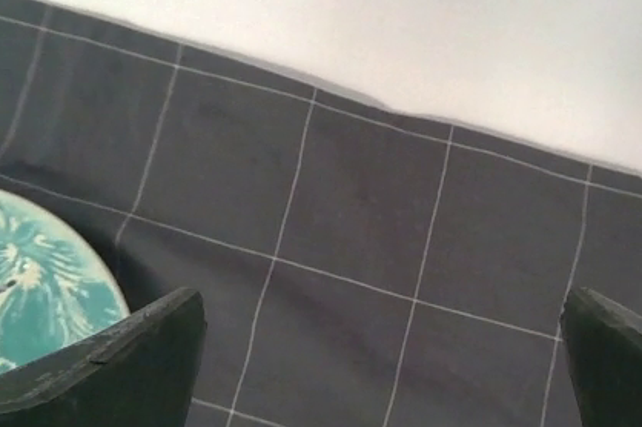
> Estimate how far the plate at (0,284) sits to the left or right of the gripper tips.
left by 21.9 centimetres
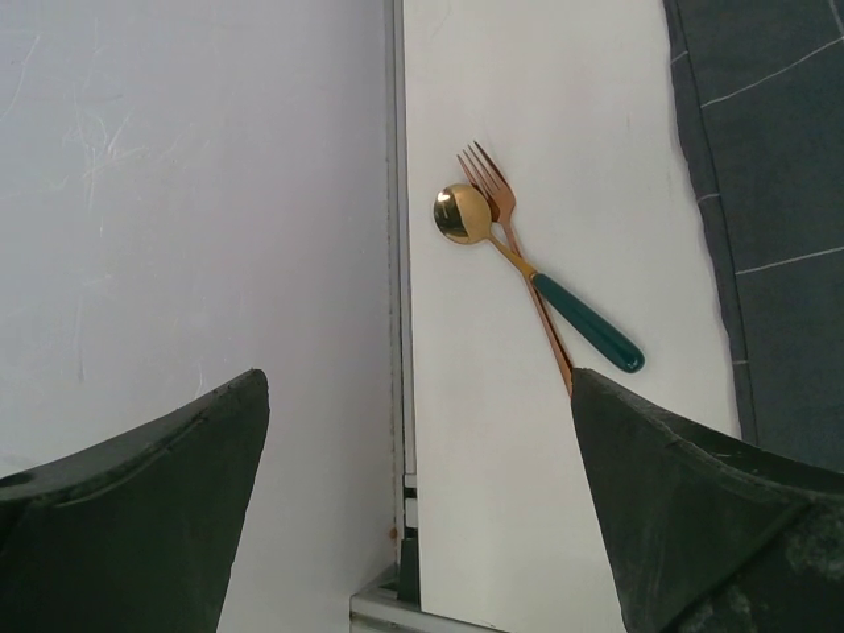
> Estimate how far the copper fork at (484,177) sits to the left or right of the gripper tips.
right by 4.6 centimetres
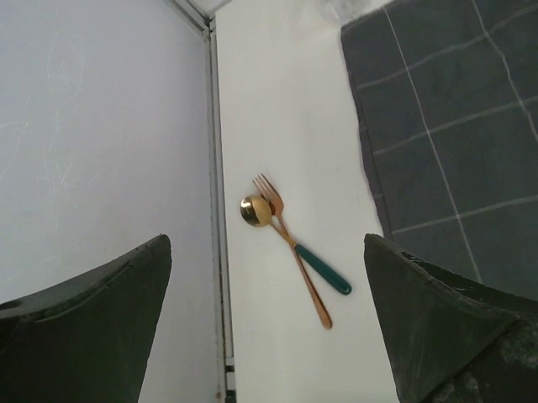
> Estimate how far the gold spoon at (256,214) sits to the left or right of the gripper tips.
left by 1.6 centimetres
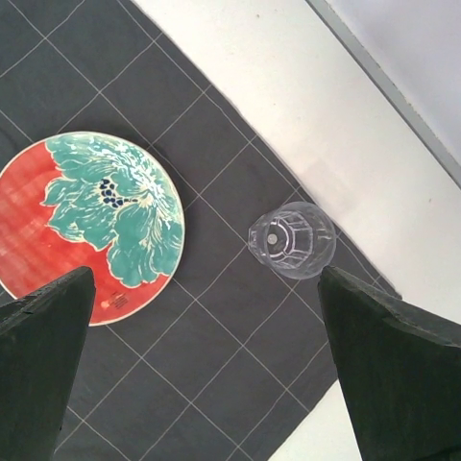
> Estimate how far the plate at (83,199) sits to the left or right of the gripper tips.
left by 14.5 centimetres
